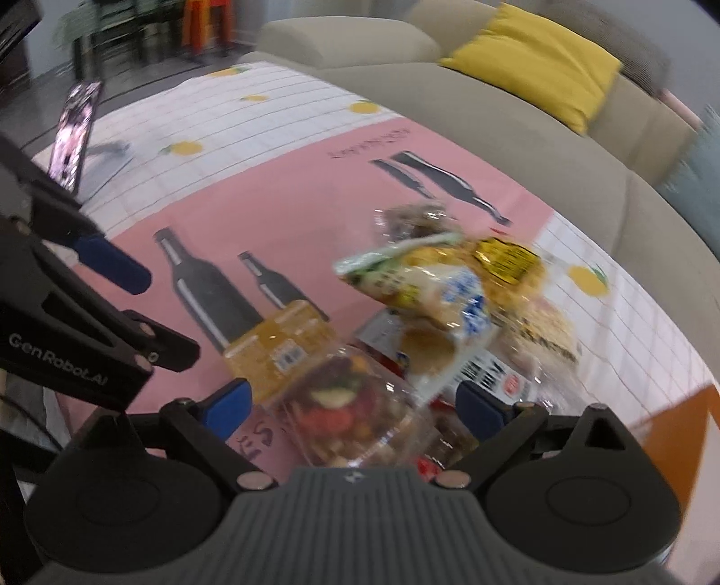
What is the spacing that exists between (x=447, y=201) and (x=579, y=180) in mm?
359

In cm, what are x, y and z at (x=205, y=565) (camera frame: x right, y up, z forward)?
(-2.1, -3.7, 3.3)

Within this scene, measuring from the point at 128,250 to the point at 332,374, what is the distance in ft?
0.789

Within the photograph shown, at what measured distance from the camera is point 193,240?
285 millimetres

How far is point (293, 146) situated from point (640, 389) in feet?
1.680

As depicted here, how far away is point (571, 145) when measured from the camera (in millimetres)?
586

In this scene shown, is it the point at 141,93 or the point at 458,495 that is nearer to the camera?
the point at 458,495

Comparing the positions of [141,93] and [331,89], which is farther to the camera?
[141,93]

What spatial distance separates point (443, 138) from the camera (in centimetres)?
48.5

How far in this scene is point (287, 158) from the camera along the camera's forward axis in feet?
1.251

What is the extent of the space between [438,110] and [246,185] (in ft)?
1.394

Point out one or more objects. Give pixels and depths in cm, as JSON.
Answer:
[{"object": "yellow cushion", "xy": [540, 62], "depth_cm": 65.2}, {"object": "flat yellow pack", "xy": [279, 346], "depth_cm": 20.7}, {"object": "stand", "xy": [109, 169], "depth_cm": 32.5}]

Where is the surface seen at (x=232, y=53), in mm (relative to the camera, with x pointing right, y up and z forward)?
(-955, 1935, 1947)

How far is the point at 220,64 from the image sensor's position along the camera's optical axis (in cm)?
188.5

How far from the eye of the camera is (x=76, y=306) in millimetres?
73

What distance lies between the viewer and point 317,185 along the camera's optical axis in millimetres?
355

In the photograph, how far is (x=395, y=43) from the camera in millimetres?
811

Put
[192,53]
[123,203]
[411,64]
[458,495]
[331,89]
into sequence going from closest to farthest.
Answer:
1. [458,495]
2. [123,203]
3. [331,89]
4. [411,64]
5. [192,53]
